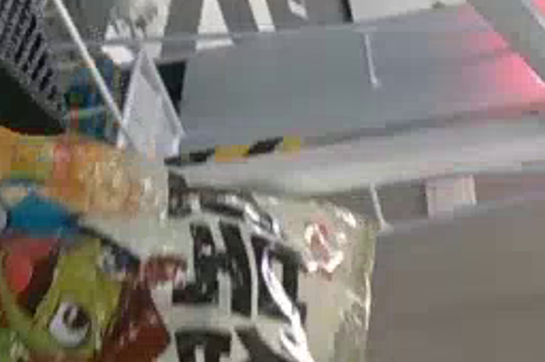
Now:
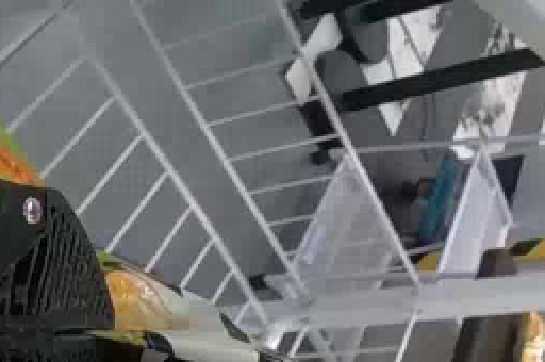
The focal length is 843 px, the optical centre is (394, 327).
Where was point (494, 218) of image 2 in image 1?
[164, 127]
